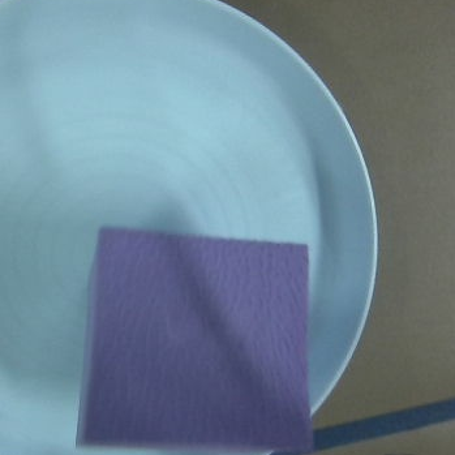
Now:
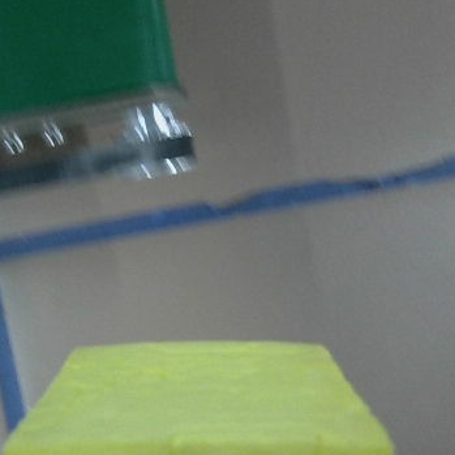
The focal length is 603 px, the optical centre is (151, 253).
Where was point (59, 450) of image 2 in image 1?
moved
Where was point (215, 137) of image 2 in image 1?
out of view
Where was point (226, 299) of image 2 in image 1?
out of view
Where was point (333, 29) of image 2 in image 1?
out of view
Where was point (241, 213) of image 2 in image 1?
out of view
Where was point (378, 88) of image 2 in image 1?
out of view
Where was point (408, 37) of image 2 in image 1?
out of view
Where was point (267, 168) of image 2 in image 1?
out of view
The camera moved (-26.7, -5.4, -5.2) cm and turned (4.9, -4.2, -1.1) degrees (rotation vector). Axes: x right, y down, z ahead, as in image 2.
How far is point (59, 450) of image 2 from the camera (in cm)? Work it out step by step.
Same point in image 1: it moved, so can't triangulate
Estimated depth ≈ 10.1 cm
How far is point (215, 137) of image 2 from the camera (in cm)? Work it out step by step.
Same point in image 1: out of view, so can't triangulate
Estimated depth ≈ 27.0 cm
